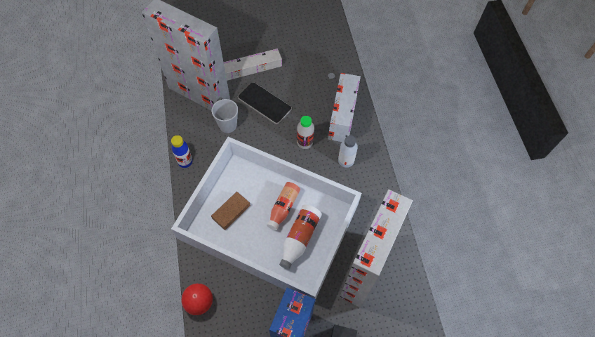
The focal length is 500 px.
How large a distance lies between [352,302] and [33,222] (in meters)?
1.466

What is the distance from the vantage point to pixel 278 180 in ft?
4.667

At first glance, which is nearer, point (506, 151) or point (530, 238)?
point (530, 238)

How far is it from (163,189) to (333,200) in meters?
1.000

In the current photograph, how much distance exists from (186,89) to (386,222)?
767 millimetres

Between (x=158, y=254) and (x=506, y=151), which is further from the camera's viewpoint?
(x=506, y=151)

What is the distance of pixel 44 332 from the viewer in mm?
1870

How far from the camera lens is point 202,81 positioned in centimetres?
140.1

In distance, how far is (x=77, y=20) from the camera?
255.9 centimetres

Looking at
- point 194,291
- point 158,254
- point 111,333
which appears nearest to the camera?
point 194,291

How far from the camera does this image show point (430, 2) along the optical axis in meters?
2.647

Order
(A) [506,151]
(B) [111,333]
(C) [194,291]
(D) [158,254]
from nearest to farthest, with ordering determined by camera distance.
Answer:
(C) [194,291]
(B) [111,333]
(D) [158,254]
(A) [506,151]

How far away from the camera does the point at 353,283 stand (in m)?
1.127

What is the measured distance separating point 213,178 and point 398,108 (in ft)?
4.000

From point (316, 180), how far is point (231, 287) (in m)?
0.356

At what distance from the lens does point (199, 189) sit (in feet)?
4.352

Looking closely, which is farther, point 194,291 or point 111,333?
point 111,333

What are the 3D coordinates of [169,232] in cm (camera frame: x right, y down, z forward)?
(-52.2, 25.9, 205.4)

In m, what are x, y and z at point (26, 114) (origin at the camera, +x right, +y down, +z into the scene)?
(-1.237, -0.248, 2.300)

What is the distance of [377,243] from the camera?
1.028m

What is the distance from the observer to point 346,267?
4.310 feet

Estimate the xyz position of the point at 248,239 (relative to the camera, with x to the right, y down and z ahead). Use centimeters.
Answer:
(-13.0, 19.0, 134.2)

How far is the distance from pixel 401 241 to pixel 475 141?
3.616 ft
